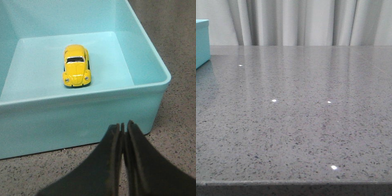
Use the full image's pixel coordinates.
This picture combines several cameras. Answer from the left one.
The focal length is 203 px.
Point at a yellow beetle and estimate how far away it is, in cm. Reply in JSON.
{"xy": [76, 64], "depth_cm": 34.0}
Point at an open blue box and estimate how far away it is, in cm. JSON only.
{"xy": [73, 112], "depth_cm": 21.3}
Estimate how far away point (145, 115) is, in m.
0.25
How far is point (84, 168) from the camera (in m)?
0.07
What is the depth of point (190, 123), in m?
0.30
